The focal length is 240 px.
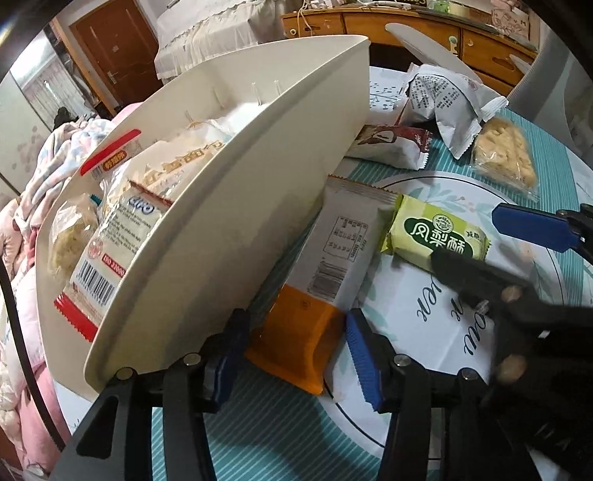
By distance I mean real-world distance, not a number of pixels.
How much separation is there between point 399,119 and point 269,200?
0.549 ft

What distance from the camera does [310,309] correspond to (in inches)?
4.41

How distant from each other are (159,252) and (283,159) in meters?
0.07

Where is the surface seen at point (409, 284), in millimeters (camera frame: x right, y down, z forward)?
(65, 24, 124)

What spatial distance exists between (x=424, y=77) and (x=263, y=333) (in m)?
0.22

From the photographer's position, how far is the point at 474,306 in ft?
0.34

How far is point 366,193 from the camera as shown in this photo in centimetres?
14.0

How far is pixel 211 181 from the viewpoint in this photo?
3.01 inches

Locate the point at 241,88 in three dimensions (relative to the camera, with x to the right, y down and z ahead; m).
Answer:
(-0.073, -0.208, 0.269)

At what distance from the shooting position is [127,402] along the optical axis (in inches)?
1.78

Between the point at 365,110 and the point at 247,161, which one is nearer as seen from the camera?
the point at 247,161

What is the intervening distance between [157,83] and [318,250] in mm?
3408

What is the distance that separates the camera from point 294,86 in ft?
0.31

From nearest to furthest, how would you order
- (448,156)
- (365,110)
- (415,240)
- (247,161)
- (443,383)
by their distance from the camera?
(443,383), (247,161), (415,240), (448,156), (365,110)

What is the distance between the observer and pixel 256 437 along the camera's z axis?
0.319 ft

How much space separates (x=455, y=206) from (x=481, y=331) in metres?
0.09

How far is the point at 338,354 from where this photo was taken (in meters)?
0.11

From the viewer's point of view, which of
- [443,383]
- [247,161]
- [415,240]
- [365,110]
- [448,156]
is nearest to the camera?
[443,383]

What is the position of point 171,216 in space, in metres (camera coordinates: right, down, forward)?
(-0.039, -0.008, 0.067)

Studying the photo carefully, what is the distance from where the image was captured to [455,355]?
0.10 metres

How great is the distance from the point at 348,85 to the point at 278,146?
0.09 metres

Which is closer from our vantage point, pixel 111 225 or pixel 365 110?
pixel 111 225

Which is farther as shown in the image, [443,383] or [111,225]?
[111,225]
